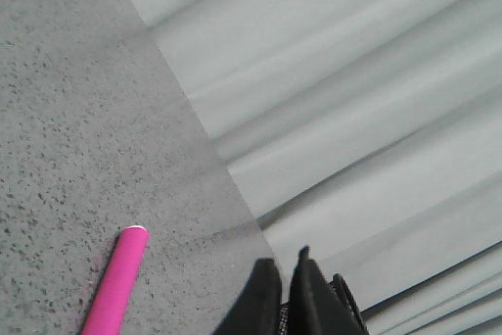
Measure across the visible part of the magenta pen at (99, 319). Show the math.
Actual size ≈ 1.6 cm
Edges: (87, 315), (120, 327)
Apparent size = sqrt((120 - 87)^2 + (327 - 315)^2) = 35 px
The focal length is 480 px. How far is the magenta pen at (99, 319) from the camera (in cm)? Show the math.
Depth = focal length * actual size / apparent size = 480 * 1.6 / 35 = 21.9 cm
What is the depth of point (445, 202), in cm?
68.1
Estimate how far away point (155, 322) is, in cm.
28.6
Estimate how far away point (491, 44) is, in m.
0.61
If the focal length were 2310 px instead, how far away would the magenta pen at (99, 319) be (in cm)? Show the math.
Depth = focal length * actual size / apparent size = 2310 * 1.6 / 35 = 105.6 cm
